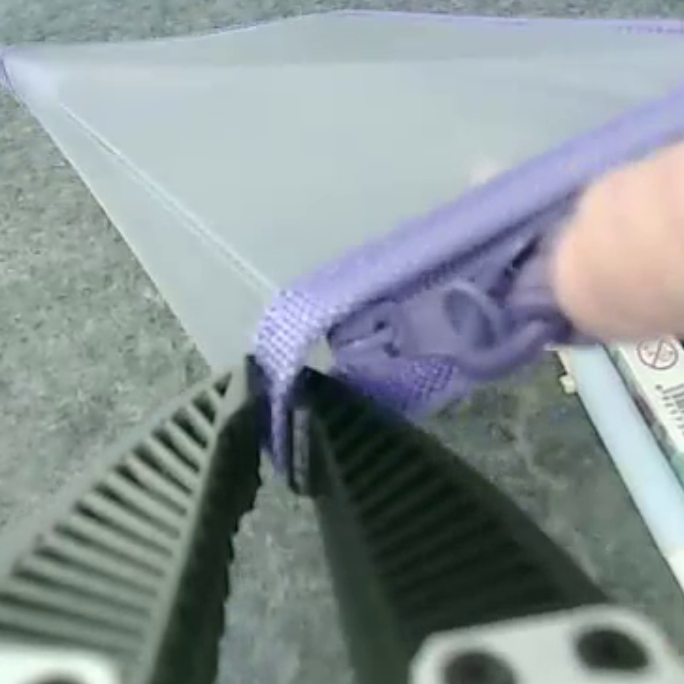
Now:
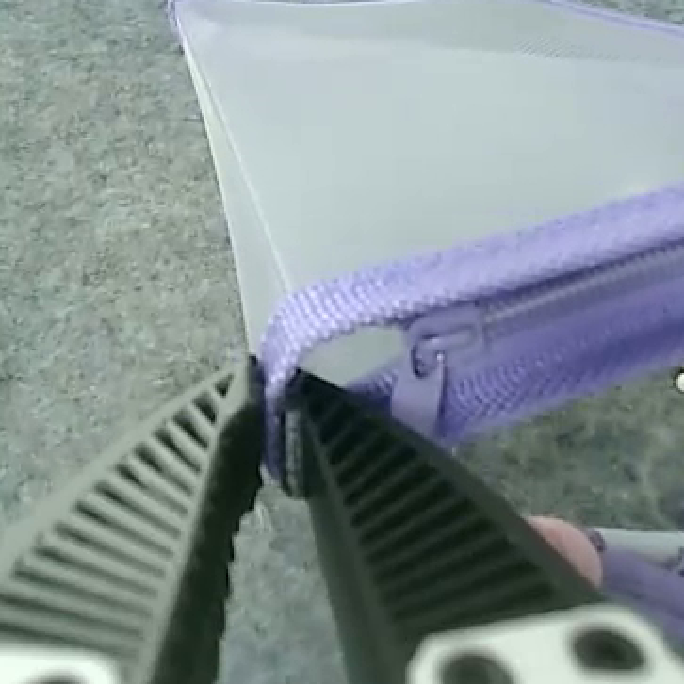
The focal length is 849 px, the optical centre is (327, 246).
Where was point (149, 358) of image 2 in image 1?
[43, 405]
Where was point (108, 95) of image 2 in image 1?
out of view
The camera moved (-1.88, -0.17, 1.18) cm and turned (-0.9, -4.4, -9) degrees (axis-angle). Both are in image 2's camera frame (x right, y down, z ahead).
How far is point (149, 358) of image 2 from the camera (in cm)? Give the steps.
In image 1: (43, 405)
Lens distortion: small
With the camera's turn undone = (43, 405) rotated by (0.9, 4.4, 9) degrees = (95, 348)
Shift in x = 95 - 149 = -54 px
Pixels from centre = 95 - 327 = -232 px
Depth = (focal length * move right - pixels from centre * move ahead) / shift = (849 * (-1.88) - (-232) * 1.18) / (-54) = (-1596.12 - (-273.76)) / (-54) = -1322.36 / (-54) = 24.5 cm
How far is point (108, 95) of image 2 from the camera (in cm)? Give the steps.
In image 1: out of view, so can't triangulate
Estimated depth ~ 30.8 cm
